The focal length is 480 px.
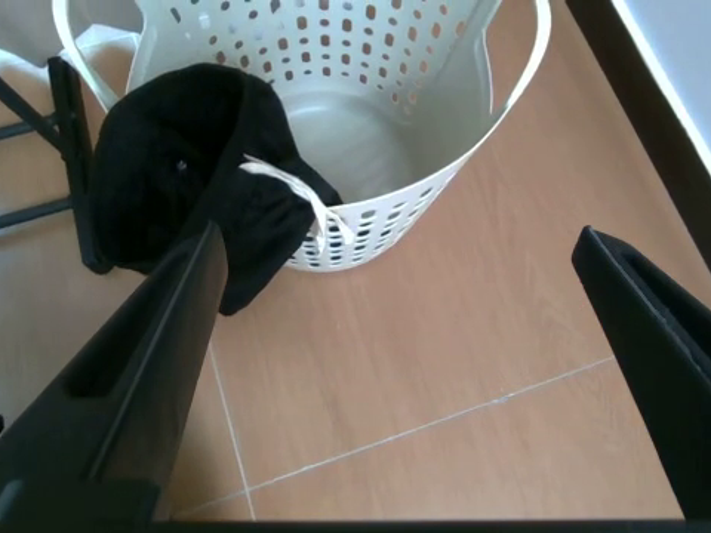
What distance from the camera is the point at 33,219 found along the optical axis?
770 mm

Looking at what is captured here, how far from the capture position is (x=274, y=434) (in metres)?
0.697

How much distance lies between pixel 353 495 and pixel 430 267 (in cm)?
35.8

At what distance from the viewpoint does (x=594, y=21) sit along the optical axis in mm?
867

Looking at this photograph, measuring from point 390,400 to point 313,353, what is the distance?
0.135 metres

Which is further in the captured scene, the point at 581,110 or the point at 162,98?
the point at 581,110

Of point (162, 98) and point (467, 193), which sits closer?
point (162, 98)

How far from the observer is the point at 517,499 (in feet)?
2.217

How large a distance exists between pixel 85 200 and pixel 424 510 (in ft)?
2.266

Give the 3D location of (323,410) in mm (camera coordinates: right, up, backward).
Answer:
(-46, -212, -708)

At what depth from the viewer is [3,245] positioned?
767 mm

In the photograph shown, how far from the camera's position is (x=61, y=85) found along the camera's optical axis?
2.688 ft

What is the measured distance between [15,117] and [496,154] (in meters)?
0.840

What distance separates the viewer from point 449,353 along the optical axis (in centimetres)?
73.4

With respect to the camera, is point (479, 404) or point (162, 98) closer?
point (162, 98)

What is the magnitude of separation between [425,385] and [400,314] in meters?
0.114

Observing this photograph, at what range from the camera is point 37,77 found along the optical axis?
0.857m

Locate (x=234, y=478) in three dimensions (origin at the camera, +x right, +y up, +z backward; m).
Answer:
(-0.170, -0.301, -0.680)

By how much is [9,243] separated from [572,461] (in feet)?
3.050

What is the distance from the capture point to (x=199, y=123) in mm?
478

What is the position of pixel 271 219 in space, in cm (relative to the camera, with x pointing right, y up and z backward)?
(-7.3, 4.1, -42.5)
